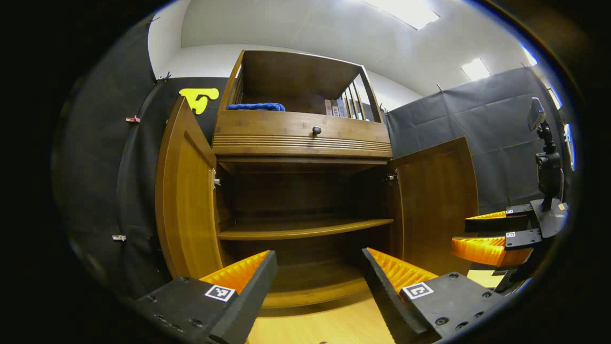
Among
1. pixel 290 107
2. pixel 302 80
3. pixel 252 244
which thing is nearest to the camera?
pixel 252 244

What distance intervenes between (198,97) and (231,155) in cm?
81.6

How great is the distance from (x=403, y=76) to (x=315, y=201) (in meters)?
2.667

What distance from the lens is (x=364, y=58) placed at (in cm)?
178.2

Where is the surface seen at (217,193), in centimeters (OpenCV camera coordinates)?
(-23.7, 6.4, 41.4)

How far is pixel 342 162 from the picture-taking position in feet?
1.609

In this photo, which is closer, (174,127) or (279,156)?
(174,127)

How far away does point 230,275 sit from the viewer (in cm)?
9.4

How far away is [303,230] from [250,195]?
0.348 meters

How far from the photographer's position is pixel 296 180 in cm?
76.0

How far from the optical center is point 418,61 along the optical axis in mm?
1571

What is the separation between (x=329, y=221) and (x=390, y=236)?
236mm

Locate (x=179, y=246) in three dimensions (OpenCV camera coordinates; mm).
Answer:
(-145, 96, 139)

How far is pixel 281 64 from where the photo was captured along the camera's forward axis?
686 millimetres

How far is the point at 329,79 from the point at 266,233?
0.876m

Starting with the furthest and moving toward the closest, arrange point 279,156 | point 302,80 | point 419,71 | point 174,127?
point 419,71 → point 302,80 → point 279,156 → point 174,127

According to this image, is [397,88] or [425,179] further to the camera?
[397,88]

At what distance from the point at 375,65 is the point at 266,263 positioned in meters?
2.725

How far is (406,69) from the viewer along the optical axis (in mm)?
1816

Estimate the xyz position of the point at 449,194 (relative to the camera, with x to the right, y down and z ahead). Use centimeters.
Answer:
(34.3, 6.2, 30.1)

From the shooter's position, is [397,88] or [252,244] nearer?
[252,244]

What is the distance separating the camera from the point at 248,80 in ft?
2.528

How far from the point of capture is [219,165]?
0.466 m
